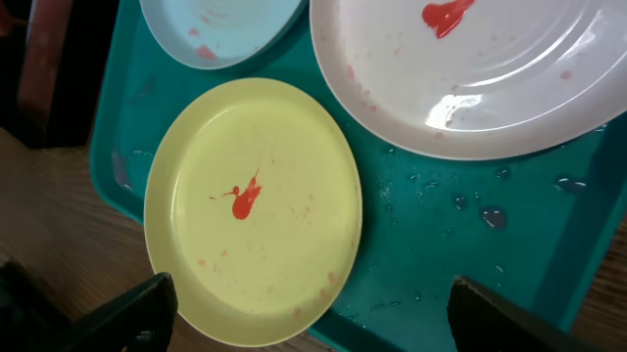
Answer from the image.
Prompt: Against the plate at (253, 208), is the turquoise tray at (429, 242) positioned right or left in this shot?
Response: right

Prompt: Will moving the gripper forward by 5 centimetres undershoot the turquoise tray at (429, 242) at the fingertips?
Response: yes

